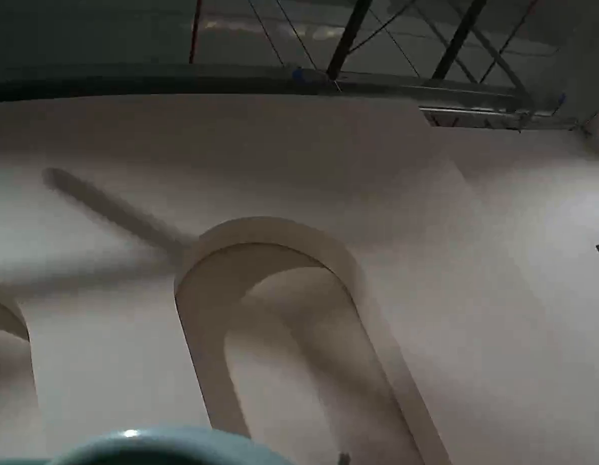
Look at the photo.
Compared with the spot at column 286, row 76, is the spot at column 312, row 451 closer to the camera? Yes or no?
yes
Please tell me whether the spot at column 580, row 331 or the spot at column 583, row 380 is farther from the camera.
spot at column 580, row 331
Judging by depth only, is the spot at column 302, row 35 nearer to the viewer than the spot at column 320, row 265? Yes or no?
no
